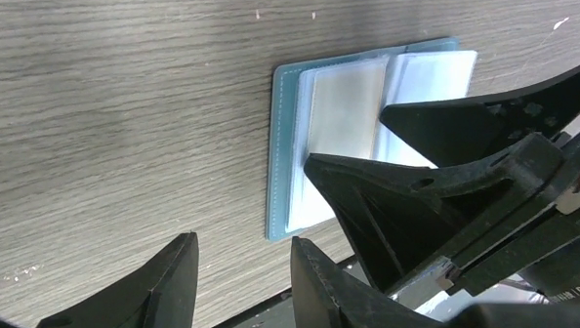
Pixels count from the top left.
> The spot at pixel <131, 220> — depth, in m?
Close to 0.185m.
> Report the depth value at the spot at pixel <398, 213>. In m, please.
About 0.192m.
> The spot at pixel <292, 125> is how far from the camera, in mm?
It's roughly 226mm from the lens.
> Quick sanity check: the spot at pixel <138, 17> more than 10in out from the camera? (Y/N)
N
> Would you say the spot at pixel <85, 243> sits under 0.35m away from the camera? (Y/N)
Y
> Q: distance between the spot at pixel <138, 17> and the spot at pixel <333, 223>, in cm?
I get 18.6cm.
